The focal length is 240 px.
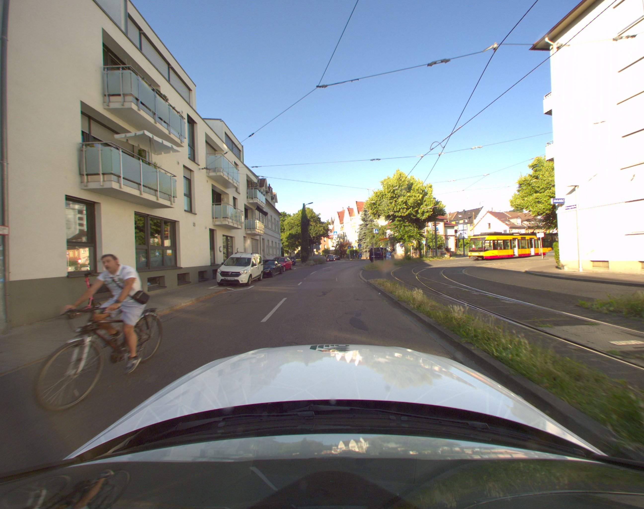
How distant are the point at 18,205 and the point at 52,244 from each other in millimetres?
1143

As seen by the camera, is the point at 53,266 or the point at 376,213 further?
the point at 376,213

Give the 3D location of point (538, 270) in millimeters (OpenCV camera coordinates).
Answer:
(12410, 1012, 14086)

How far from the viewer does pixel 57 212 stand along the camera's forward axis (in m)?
6.78

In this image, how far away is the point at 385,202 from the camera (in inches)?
1166

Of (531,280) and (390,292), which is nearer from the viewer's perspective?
(390,292)

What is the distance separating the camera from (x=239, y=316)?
679 centimetres

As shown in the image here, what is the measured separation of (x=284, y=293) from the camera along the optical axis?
10183 millimetres

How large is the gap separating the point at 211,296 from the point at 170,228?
439 centimetres

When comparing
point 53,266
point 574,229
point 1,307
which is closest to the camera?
point 1,307

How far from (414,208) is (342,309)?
26.2 m

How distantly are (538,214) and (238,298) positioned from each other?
40022mm

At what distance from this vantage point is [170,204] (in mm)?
10246

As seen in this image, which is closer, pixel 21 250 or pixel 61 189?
pixel 21 250

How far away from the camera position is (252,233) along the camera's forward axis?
880 inches

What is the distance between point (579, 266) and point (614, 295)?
10308 millimetres

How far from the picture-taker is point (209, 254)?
15.4m

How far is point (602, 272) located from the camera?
11286mm

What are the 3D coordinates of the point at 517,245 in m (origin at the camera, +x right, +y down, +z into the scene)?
(25.07, -0.95, 31.67)

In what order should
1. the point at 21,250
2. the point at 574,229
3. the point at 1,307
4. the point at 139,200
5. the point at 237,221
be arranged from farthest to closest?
the point at 237,221, the point at 574,229, the point at 139,200, the point at 21,250, the point at 1,307

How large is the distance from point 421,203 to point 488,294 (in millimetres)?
24442

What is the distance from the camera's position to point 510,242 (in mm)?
30447

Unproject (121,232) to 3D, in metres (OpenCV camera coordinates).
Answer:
(-7.55, -0.75, 8.88)
